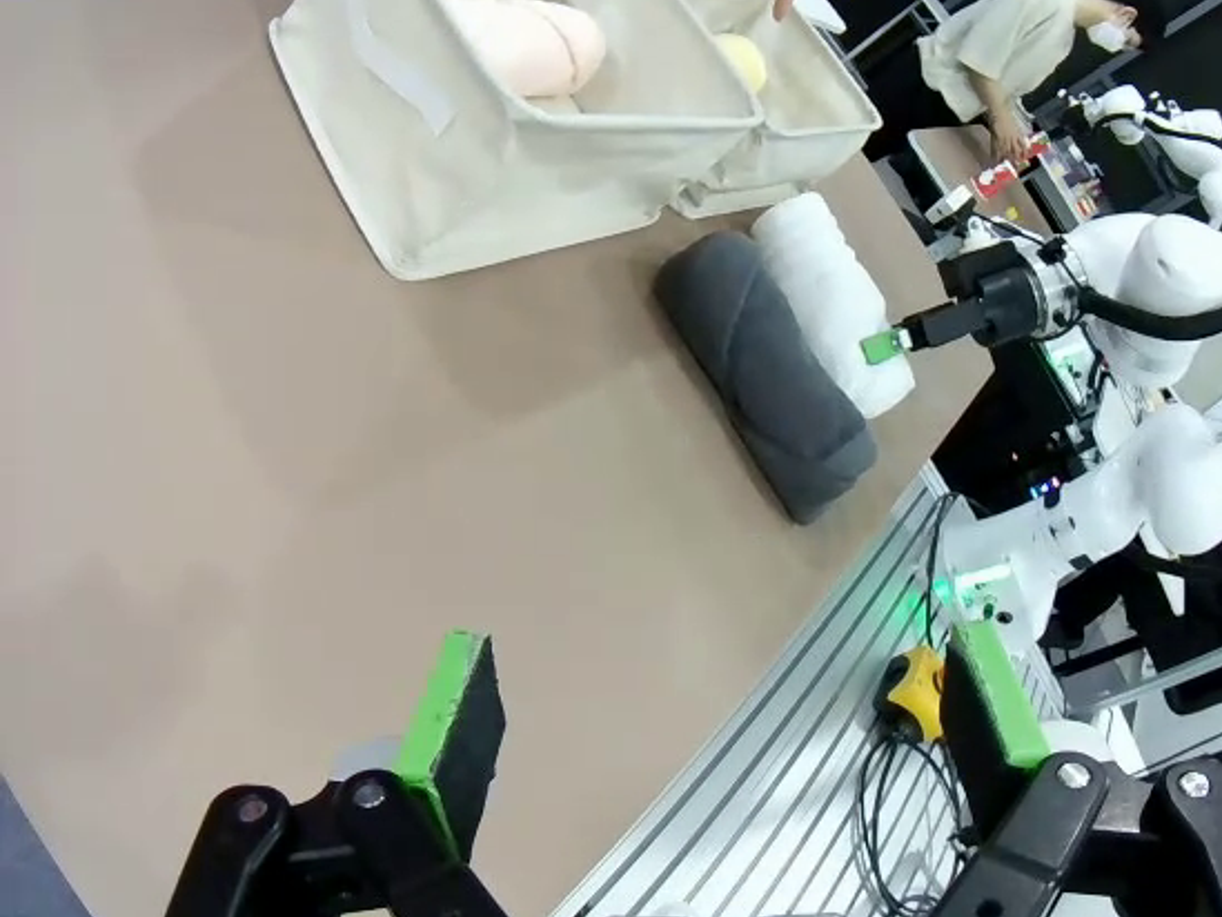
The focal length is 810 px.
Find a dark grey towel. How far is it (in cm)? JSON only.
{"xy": [804, 432], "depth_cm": 56.4}
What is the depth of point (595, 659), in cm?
42.0
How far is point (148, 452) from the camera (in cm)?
29.1
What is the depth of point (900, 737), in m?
0.810
